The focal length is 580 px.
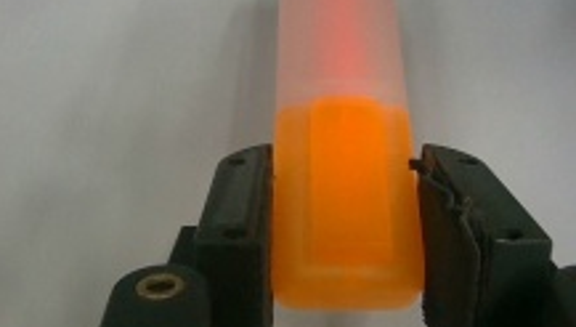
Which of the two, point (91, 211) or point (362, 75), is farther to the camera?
point (91, 211)

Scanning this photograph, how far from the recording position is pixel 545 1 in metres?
0.179

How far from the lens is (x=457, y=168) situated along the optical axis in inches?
3.37

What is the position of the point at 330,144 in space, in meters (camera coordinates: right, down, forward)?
(0.006, -0.003, 0.088)

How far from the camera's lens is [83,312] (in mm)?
140

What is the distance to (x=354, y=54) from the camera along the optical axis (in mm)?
99

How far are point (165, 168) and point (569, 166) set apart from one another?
0.358 ft

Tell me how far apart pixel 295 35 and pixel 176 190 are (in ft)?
0.218

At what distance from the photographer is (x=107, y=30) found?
177 millimetres

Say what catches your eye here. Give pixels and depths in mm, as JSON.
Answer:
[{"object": "orange highlighter", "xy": [343, 107], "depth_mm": 92}]

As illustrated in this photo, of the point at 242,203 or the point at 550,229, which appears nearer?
the point at 242,203

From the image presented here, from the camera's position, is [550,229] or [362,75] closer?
[362,75]

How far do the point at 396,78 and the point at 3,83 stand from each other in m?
0.125

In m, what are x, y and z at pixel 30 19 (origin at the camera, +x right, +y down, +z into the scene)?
(-0.080, -0.044, 0.180)

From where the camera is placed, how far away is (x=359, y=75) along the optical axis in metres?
0.096

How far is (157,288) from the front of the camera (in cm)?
6.9

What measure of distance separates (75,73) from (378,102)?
0.111 metres

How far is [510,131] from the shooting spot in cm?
16.0
